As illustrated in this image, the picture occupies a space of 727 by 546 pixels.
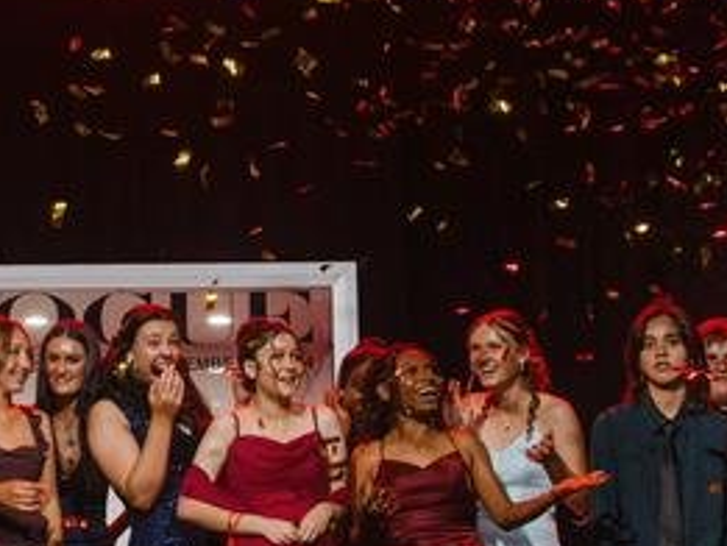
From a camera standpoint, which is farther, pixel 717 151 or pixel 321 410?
pixel 717 151

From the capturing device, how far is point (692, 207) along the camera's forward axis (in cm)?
806

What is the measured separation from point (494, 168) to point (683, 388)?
3004mm

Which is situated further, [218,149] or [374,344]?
[218,149]

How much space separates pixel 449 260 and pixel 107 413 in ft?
9.24

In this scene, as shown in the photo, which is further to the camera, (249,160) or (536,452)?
(249,160)

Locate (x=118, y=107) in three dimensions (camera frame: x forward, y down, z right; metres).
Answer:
(8.19, -0.78, -1.16)

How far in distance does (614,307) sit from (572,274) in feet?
0.80

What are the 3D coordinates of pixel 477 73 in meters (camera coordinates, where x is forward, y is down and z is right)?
(8.09, -0.92, 0.52)

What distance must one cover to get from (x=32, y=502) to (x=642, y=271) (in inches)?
142

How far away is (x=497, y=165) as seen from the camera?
811 cm

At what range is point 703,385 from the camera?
19.5 feet

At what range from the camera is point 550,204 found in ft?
26.5

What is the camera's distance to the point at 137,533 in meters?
5.66

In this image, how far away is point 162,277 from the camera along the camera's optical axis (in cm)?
803

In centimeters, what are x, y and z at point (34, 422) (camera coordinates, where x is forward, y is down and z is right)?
(544, 47, -105)

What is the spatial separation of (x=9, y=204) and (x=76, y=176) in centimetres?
34

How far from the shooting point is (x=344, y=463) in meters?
5.44

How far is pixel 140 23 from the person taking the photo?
8.22 metres

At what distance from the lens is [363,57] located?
8165mm

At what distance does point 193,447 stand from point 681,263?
10.1ft
